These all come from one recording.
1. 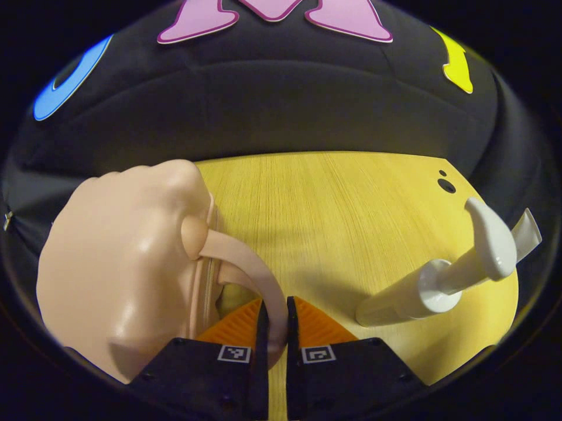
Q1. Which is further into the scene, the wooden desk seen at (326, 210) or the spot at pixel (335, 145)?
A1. The spot at pixel (335, 145).

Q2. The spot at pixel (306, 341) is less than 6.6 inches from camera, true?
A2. Yes.

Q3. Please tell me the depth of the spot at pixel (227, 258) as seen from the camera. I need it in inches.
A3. 4.9 inches.

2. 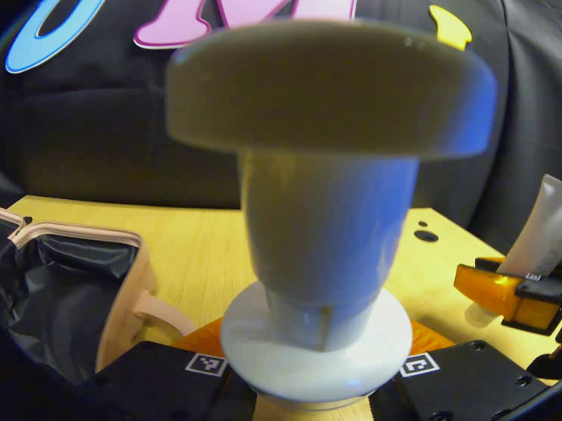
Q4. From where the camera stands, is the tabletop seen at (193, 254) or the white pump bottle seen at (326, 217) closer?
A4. The white pump bottle.

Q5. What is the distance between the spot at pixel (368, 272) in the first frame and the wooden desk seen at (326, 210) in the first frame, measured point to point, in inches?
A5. 5.3 inches.

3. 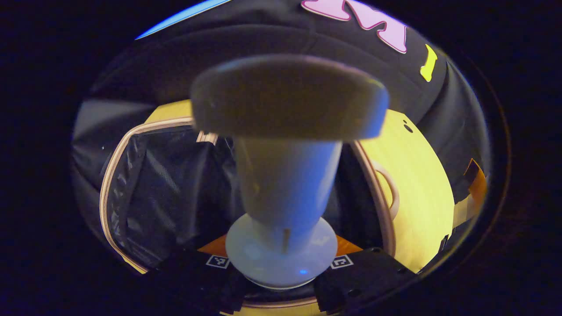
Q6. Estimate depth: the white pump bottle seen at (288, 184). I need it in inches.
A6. 1.8 inches.

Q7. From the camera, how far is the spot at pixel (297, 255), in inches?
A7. 2.6 inches.

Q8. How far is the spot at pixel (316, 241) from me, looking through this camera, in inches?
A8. 3.0 inches.

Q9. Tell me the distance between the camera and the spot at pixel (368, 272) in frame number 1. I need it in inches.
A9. 9.1 inches.

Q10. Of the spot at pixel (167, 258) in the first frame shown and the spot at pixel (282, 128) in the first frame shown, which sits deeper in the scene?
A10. The spot at pixel (282, 128) in the first frame shown.

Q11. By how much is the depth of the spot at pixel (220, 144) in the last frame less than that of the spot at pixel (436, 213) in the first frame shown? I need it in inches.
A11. 2.4 inches.

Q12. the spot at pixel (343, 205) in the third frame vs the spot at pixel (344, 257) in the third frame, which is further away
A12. The spot at pixel (343, 205) in the third frame.

